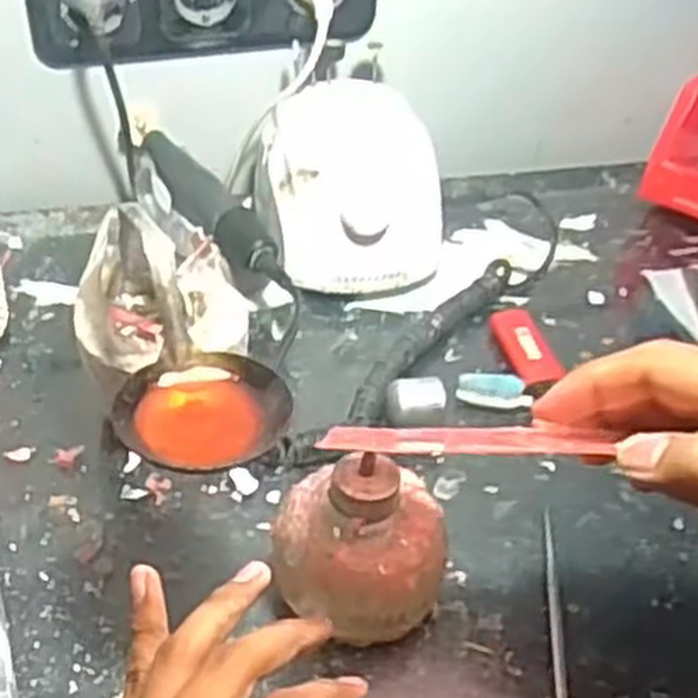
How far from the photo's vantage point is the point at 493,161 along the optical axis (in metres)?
0.771

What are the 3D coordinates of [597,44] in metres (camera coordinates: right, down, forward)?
(0.168, -0.208, 0.746)

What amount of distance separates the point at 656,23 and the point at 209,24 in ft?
1.032

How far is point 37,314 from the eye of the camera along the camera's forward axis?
60.1 centimetres

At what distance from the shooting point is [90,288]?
498 mm

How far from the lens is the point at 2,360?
565 mm

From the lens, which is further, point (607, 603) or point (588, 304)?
point (588, 304)

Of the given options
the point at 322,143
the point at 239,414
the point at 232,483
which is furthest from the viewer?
the point at 322,143

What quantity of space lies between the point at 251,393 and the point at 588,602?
7.21 inches

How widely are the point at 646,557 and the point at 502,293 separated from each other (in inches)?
8.14

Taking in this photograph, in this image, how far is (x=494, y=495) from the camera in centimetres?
51.1

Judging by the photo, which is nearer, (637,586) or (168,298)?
(168,298)

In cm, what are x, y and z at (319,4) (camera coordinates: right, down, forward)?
(-2.0, -20.8, 63.6)

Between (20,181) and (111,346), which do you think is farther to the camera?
(20,181)

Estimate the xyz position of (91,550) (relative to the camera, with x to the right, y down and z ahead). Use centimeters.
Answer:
(-12.4, 9.7, 46.6)

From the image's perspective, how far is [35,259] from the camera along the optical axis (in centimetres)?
64.1

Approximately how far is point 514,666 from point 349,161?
1.037ft

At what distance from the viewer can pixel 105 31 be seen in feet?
2.045

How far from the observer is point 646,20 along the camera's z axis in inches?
29.49

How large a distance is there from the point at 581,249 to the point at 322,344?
18.9 cm

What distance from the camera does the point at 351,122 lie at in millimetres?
637

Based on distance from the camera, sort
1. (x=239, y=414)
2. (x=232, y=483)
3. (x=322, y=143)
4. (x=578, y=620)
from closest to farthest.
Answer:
1. (x=239, y=414)
2. (x=578, y=620)
3. (x=232, y=483)
4. (x=322, y=143)

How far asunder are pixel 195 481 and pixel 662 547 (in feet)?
0.744
